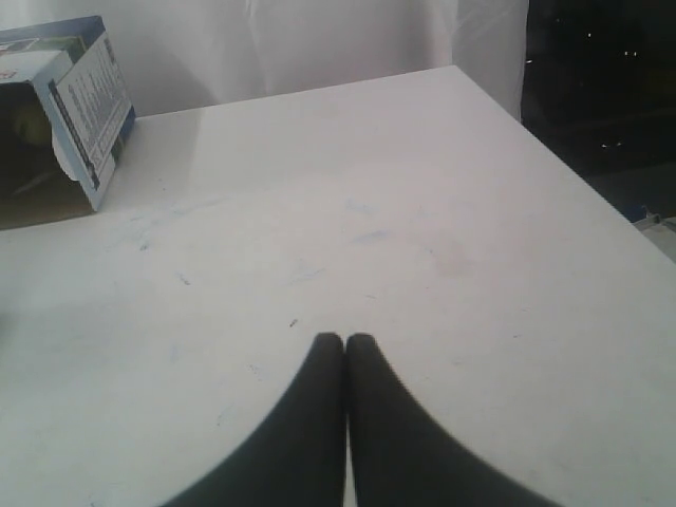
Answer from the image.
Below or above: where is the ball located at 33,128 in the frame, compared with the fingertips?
above
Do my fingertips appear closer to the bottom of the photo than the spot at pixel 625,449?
no
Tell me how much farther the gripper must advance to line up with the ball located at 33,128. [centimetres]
around 34.8 centimetres
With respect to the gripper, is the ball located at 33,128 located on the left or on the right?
left
